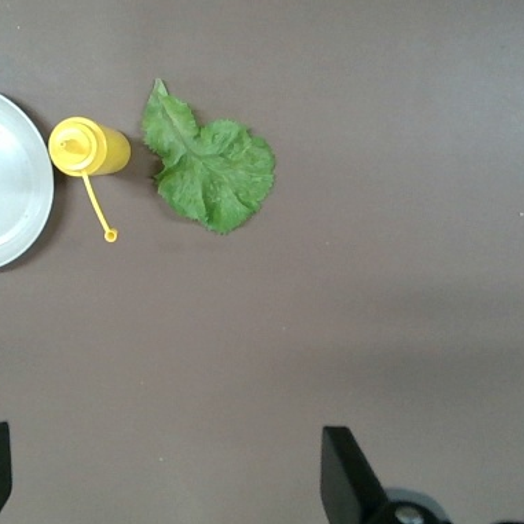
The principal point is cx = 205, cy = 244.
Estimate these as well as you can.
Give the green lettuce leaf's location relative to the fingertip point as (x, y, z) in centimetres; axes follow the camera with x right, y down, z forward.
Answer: (2.2, -12.8, 39.6)
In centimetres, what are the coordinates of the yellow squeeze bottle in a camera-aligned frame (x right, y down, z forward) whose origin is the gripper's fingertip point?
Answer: (-8.4, -13.6, 26.1)
